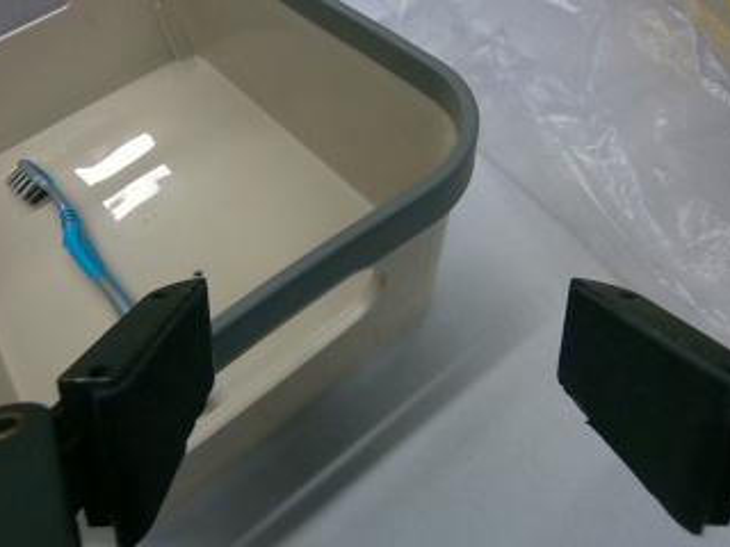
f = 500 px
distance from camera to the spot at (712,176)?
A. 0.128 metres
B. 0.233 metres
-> B
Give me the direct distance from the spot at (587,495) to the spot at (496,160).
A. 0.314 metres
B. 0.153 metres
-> B
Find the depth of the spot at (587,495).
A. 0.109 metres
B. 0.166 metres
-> B
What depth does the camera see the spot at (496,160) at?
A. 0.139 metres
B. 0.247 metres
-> B
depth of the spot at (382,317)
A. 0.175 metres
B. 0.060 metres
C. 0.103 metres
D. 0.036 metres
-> A
